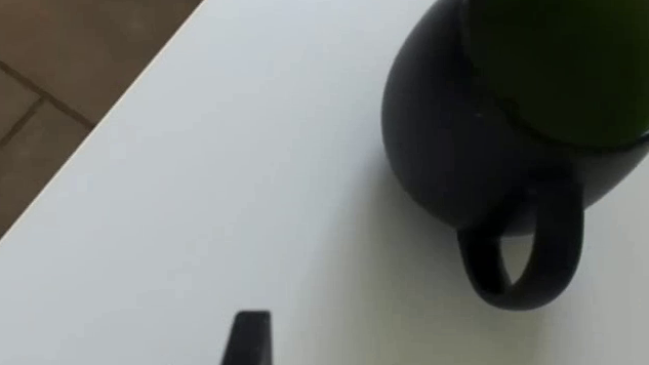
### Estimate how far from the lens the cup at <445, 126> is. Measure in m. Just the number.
0.282

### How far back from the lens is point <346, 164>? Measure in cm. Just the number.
35.3

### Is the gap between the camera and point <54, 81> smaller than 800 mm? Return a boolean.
false

